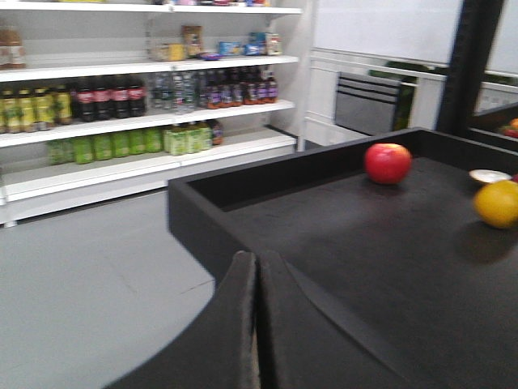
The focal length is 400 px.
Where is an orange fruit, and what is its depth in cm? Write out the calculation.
Position in the image: (495, 202)
Endpoints: (495, 182), (495, 227)
Size in the image = 227 - 182 = 45 px
Real size ≈ 8.0 cm
Distance from the camera = focal length · real size / size in the image = 400 · 8.0 / 45 = 71.1 cm
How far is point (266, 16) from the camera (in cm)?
314.7
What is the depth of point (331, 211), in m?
0.76
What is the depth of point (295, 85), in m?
3.03
